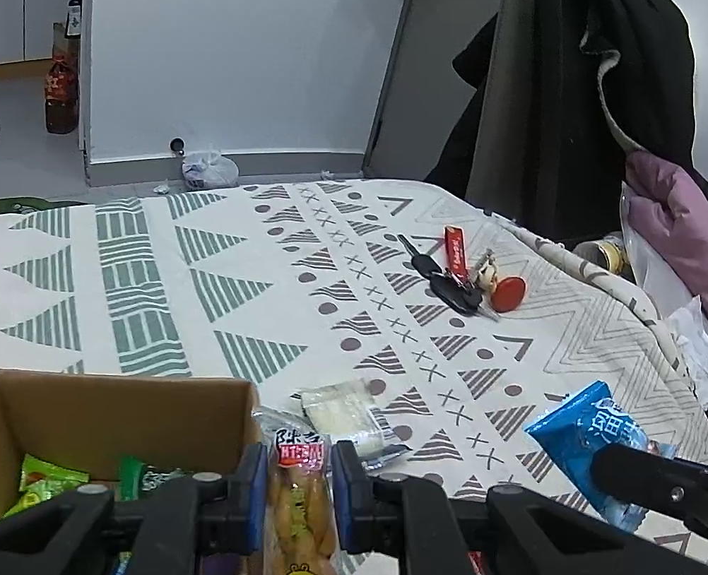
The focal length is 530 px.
distance from camera to the surface at [158, 91]: 1378 millimeters.
closer to viewer the surface at [261, 277] vs the surface at [480, 418]: The surface at [480, 418].
estimated depth of the surface at [376, 152]: 1798 millimeters.
the surface at [429, 374] distance from lens: 457 millimeters.
the surface at [174, 390] observed depth: 266 millimeters.
sensor-to-surface at [77, 357] distance: 386 millimeters.
